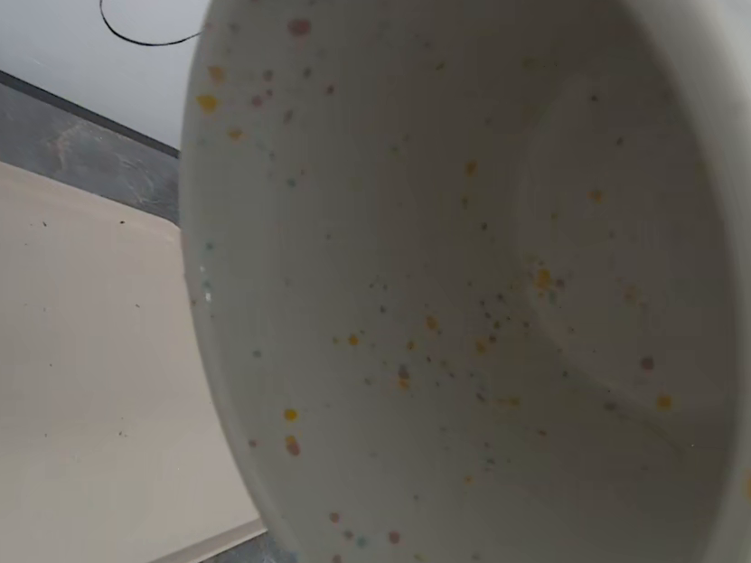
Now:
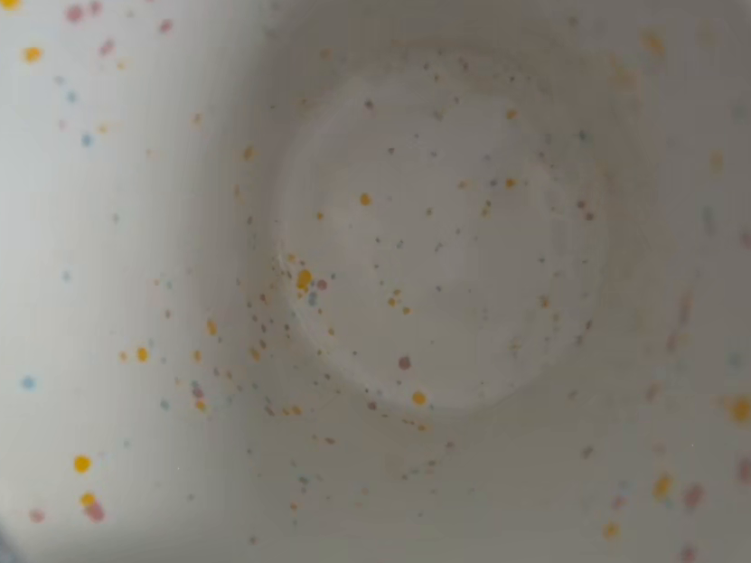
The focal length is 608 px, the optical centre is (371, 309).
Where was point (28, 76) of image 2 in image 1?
moved
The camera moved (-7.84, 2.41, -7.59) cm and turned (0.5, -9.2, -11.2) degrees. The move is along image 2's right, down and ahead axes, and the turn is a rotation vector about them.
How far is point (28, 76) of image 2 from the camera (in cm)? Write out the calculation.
Same point in image 1: it moved, so can't triangulate
Depth by eye ≈ 6.3 cm
